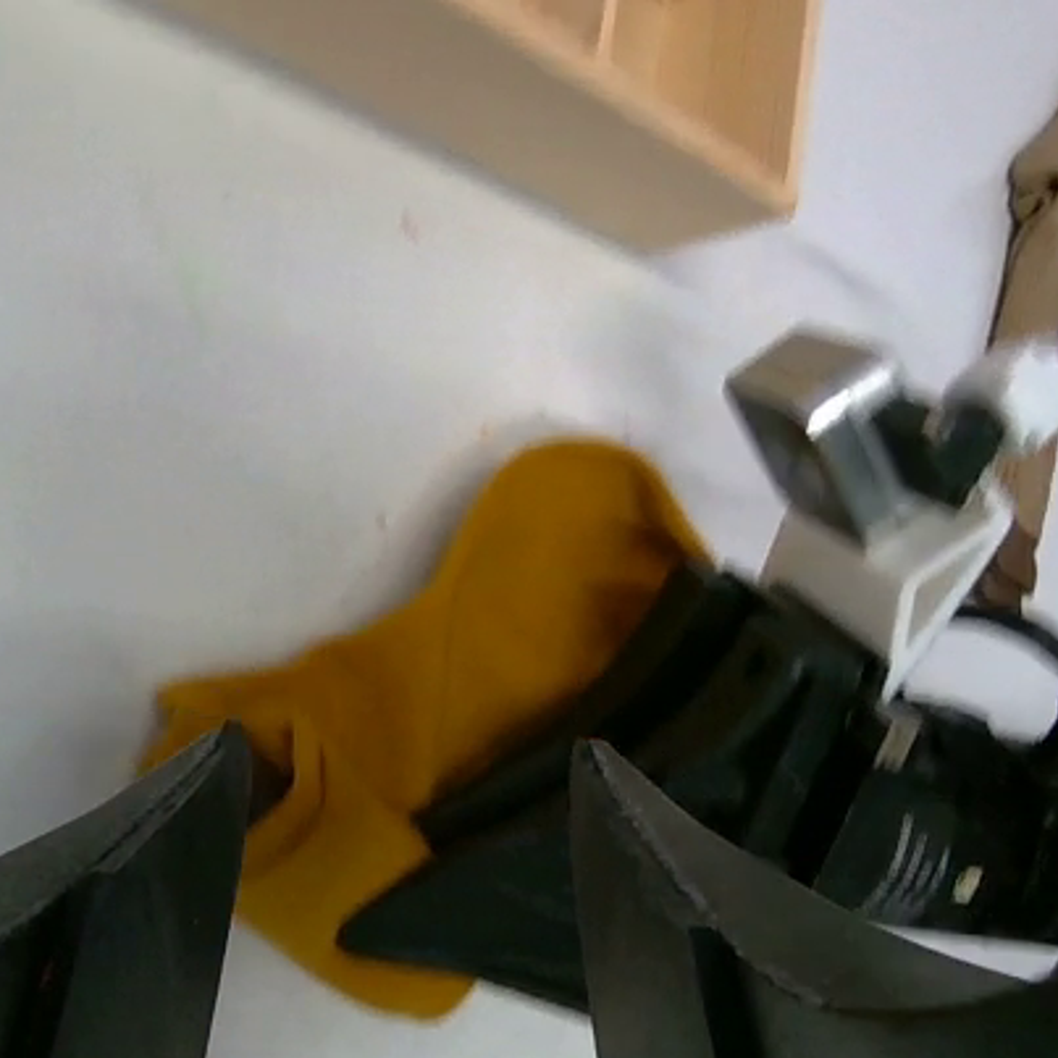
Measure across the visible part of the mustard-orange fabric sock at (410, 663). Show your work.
True size ≈ 13.6 cm
Edge pixels: (265, 934), (524, 453)
Apparent size = √((524 − 265)² + (934 − 453)²) = 546 px
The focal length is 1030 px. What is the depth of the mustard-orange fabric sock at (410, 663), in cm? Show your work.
Depth = focal length × true size ÷ apparent size = 1030 × 13.6 ÷ 546 = 25.7 cm
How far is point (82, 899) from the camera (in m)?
0.086
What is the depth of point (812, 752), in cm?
21.8
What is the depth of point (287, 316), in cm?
24.3
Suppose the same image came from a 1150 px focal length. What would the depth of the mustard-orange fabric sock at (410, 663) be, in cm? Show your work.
Depth = focal length × true size ÷ apparent size = 1150 × 13.6 ÷ 546 = 28.6 cm
